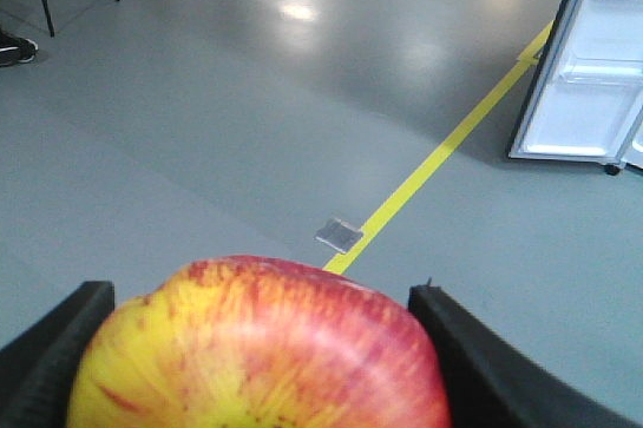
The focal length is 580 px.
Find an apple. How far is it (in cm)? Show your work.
Location: (258, 369)
Edges: (79, 369), (438, 369)
Apparent size = 438 - 79 = 359 px
Physical size ~ 5.9 cm
Distance from the camera = focal length * physical size / apparent size = 580 * 5.9 / 359 = 9.5 cm
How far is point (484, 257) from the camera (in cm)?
172.3
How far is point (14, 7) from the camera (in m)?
2.913
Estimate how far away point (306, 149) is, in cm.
210.5
